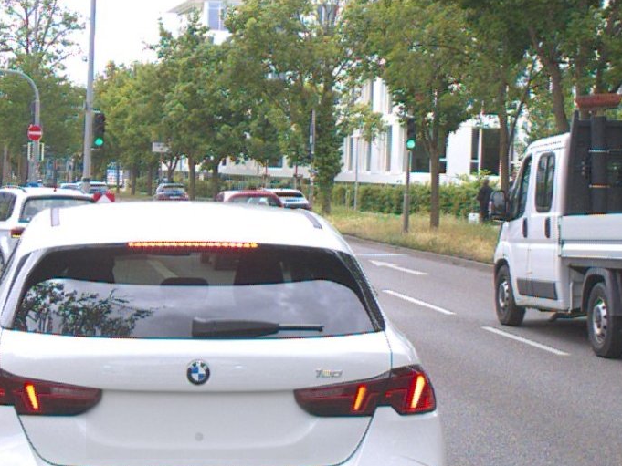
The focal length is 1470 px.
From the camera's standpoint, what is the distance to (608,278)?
608 inches

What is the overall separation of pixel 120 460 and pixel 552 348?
1113 centimetres

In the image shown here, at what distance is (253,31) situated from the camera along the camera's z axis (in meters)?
61.0

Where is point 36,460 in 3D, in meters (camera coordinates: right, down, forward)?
(-0.86, 0.68, 4.58)

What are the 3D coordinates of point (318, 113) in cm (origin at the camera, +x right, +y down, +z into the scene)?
(28, -488, 6327)

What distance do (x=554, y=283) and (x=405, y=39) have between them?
21589 millimetres

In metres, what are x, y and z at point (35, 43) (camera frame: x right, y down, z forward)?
(-13.30, -8.73, 70.19)

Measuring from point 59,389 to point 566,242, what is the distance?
11937 mm

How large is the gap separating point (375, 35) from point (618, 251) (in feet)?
77.8

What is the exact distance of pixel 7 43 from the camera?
7689cm

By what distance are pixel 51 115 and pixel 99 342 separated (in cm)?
5951

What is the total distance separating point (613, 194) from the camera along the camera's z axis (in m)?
15.3

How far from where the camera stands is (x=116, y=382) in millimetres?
4571

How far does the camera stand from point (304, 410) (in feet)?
15.4

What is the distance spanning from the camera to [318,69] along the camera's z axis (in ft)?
204

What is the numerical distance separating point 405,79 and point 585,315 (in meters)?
23.5

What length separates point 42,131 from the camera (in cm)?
5568

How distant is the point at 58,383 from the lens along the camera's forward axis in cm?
455
